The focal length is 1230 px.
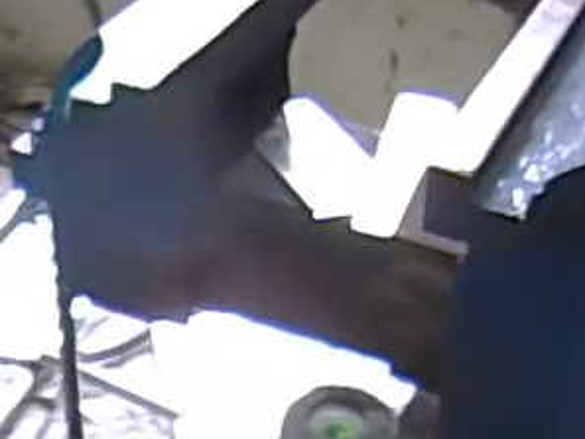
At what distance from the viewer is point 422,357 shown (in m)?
0.730

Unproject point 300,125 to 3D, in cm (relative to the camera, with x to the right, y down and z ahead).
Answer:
(0.5, -6.2, 81.2)

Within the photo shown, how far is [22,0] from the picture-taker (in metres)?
2.135

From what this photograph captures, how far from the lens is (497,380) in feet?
2.308

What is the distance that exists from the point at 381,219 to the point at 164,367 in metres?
0.964

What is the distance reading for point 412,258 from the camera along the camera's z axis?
695 mm

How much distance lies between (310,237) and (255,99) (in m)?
0.104

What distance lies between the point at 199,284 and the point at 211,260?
2.1 cm

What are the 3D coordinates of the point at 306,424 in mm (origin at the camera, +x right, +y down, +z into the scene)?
(9, 130, 785)

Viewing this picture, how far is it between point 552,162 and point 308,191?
19.2 centimetres

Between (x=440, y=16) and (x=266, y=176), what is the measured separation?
44.36 inches

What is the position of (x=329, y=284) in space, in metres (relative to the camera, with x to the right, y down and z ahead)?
(0.022, 0.039, 0.733)

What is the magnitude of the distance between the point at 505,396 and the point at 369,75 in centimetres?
121.1

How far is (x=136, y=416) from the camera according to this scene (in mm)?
1546

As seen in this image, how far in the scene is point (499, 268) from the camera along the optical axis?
67.1cm

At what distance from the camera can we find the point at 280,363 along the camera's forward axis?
160.6 centimetres

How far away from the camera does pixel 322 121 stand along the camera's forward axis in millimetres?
803

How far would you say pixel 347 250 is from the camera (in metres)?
0.711
